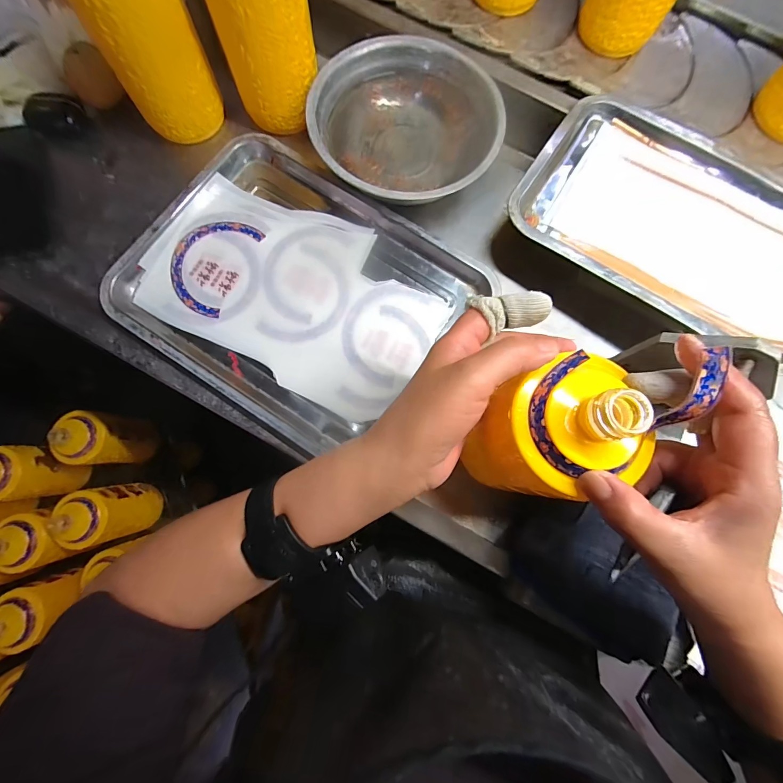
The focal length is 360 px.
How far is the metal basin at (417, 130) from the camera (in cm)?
39.4
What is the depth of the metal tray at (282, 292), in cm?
37.1
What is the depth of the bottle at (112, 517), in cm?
61.6
